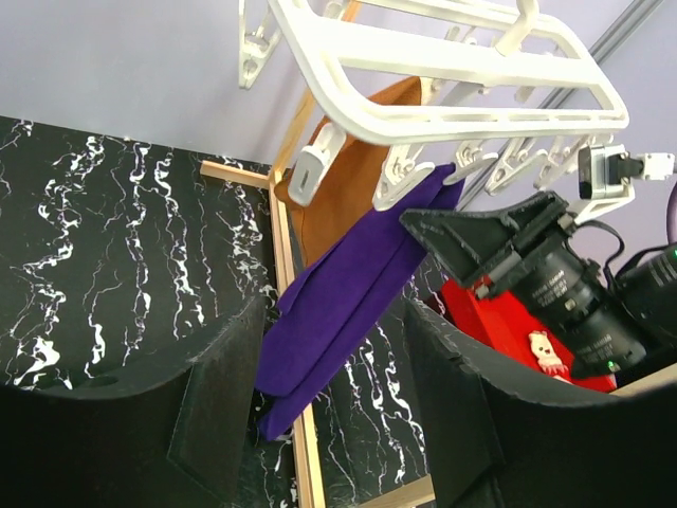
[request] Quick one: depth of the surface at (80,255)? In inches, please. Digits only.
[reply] 21.8
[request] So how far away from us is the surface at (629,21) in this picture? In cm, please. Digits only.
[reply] 78.2
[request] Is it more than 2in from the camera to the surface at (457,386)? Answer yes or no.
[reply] Yes
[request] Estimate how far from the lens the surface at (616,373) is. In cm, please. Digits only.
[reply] 31.7
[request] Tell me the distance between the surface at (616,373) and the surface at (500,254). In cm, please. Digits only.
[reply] 12.8
